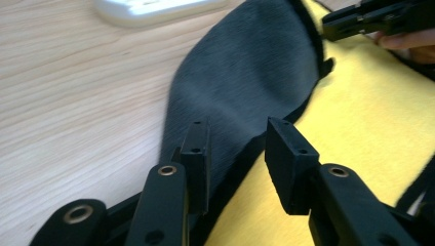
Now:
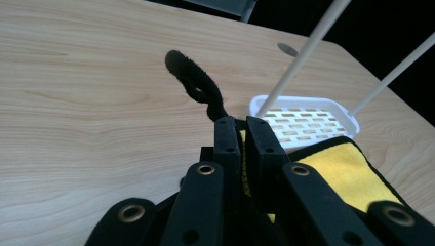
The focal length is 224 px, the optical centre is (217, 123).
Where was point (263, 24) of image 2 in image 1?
out of view
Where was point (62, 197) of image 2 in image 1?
out of view
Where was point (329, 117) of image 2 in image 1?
out of view
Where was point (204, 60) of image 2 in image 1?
out of view
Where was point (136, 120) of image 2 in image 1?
out of view
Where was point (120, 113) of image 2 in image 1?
out of view
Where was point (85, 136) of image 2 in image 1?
out of view
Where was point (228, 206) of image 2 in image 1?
on the gripper
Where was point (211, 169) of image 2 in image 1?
on the gripper
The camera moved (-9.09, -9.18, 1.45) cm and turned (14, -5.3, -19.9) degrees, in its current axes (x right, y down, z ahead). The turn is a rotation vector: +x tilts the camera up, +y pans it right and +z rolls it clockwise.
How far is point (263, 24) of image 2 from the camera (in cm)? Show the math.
In image 1: out of view, so can't triangulate
Depth ≈ 224.1 cm
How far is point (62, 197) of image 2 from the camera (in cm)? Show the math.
In image 1: out of view, so can't triangulate
Depth ≈ 14.3 cm
